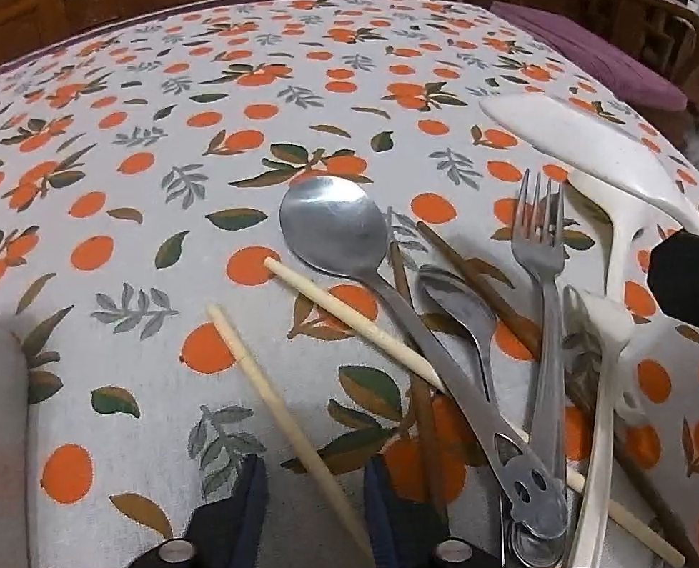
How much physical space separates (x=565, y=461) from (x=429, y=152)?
6.83 inches

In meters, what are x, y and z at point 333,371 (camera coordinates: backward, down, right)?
(-0.146, 0.030, -0.005)

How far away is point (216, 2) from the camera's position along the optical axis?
0.845m

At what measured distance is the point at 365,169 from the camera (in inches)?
8.69

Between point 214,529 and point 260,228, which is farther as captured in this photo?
point 260,228

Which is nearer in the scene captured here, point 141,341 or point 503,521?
point 503,521

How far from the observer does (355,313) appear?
0.512 ft

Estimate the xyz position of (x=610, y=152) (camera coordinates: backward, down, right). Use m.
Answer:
(-0.082, -0.031, 0.057)

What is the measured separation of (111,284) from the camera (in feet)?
0.541

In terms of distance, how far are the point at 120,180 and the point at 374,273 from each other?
5.83 inches

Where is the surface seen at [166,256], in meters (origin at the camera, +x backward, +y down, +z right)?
(-0.176, -0.014, -0.077)

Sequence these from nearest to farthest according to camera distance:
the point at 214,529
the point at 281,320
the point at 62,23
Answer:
the point at 214,529 < the point at 281,320 < the point at 62,23

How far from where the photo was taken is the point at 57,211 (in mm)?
196

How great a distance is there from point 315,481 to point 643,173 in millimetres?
120

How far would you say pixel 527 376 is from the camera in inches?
5.89

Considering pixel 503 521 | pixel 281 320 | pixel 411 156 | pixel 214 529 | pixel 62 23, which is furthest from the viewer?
pixel 62 23

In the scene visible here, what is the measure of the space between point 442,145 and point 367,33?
0.215m

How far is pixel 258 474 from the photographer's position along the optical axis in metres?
0.109

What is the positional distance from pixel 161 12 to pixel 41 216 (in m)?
0.929

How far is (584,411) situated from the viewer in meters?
0.142

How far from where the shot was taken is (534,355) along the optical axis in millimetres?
155

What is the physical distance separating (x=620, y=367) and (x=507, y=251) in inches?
2.82

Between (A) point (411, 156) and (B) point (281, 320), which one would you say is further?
(A) point (411, 156)
